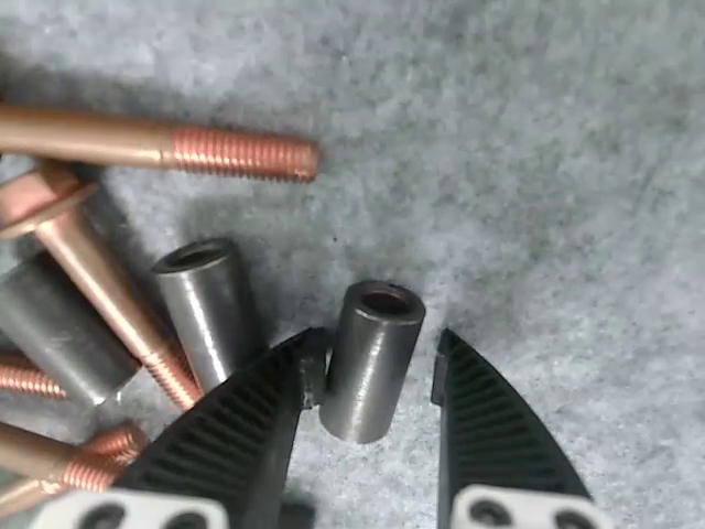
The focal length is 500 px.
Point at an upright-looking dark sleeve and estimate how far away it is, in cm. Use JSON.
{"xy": [375, 337], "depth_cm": 10.2}
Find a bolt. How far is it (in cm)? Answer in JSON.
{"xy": [100, 276], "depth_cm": 10.6}
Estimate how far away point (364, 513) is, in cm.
14.7
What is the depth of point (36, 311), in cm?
10.5
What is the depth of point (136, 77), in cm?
10.0
